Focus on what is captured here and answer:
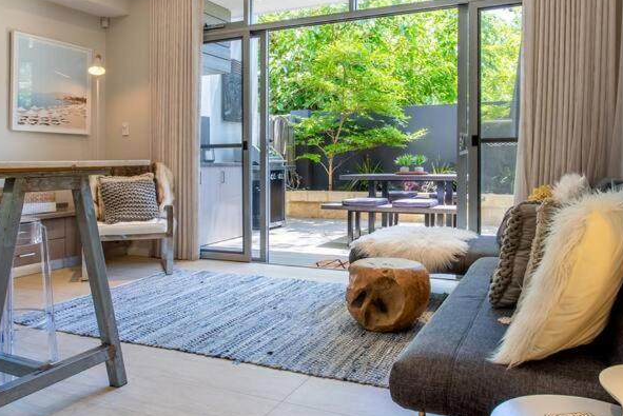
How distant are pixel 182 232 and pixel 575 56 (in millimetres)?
3547

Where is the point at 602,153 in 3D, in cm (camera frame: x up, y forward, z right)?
(36, 356, 188)

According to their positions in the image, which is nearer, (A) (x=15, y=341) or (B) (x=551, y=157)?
(A) (x=15, y=341)

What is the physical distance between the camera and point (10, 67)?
4.56 m

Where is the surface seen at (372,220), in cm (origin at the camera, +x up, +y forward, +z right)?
(-13, 610, 67)

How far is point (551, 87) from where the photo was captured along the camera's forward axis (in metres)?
3.64

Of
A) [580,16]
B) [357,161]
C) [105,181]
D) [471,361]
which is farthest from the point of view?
[357,161]

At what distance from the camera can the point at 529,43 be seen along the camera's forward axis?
145 inches

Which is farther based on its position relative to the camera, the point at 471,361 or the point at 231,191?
the point at 231,191

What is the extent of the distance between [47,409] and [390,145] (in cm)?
729

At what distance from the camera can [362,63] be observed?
8.60 meters

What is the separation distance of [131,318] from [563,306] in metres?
2.51

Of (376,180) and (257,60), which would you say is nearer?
(257,60)

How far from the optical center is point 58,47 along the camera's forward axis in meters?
4.96

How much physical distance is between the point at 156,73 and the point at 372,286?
10.8 ft

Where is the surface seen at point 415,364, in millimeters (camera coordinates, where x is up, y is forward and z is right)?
(-439, 1596, 294)

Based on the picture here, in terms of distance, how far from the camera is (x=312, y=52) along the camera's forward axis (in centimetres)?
900

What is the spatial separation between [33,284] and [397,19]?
6861mm

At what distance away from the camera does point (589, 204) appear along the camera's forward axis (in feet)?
5.11

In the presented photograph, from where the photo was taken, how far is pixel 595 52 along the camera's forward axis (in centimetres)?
350

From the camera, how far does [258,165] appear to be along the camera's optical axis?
505cm

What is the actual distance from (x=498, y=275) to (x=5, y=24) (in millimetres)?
4443

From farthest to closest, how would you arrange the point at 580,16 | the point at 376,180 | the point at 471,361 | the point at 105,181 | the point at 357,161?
the point at 357,161, the point at 376,180, the point at 105,181, the point at 580,16, the point at 471,361
